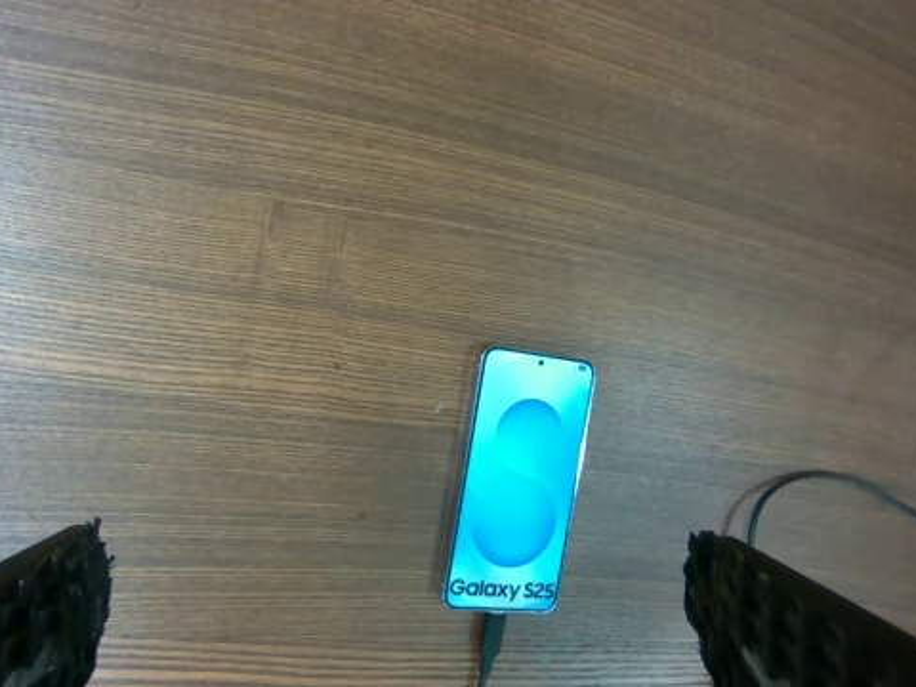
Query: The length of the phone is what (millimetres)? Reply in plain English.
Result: 146mm, roughly.
